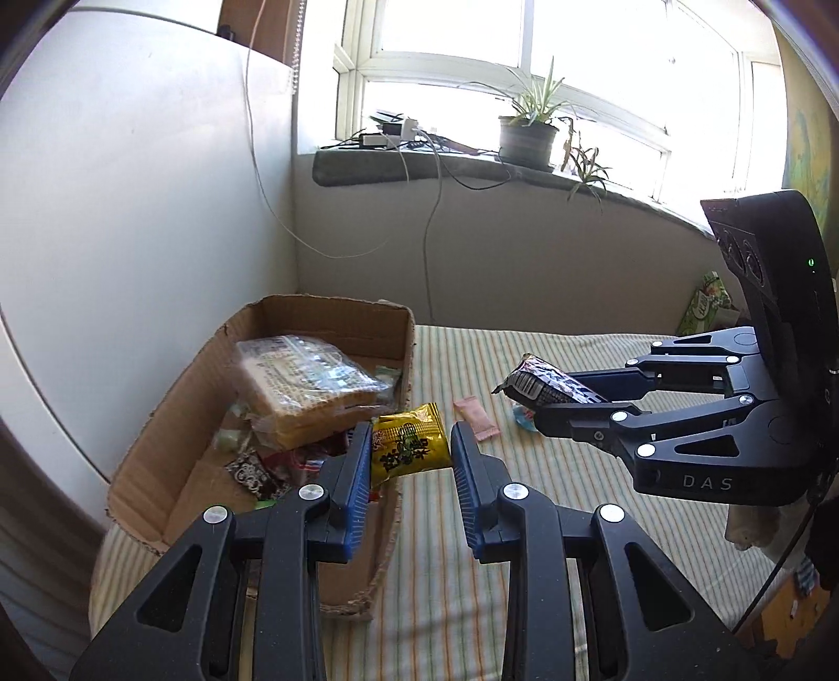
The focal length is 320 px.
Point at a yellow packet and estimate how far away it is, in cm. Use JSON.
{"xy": [409, 440], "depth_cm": 10.9}
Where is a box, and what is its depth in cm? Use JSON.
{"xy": [170, 476], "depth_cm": 16.9}
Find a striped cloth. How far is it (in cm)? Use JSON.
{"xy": [438, 623], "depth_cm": 13.6}
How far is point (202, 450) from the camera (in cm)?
21.1
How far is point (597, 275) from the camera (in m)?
0.710
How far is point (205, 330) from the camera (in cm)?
34.6
